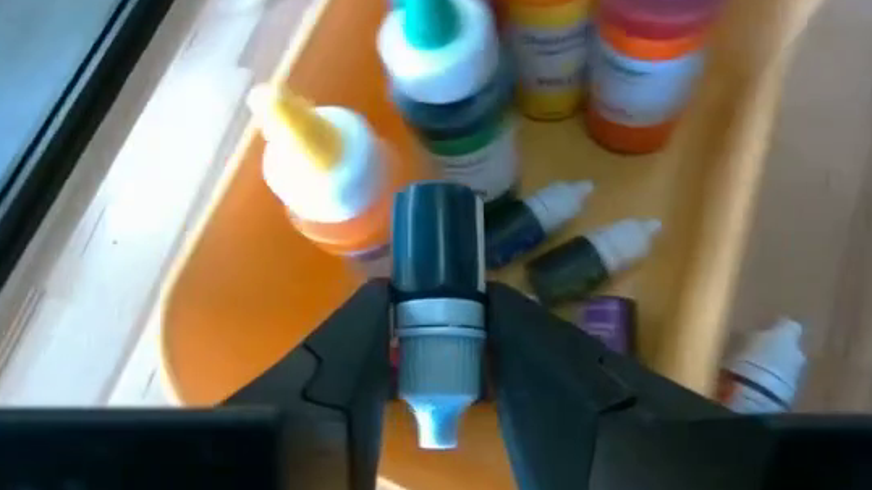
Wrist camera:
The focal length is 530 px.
Would the dark bottle seen at column 439, row 285 need a longer hook than the upright bottles seen at column 555, row 18 to pull it in to the camera? no
If the camera moved only as far as the upright bottles seen at column 555, row 18 is away, would it still fall short of the dark bottle seen at column 439, row 285? no
Scanning the photo from top to bottom, do you reach the dark bottle seen at column 439, row 285 before the upright bottles seen at column 555, row 18? no
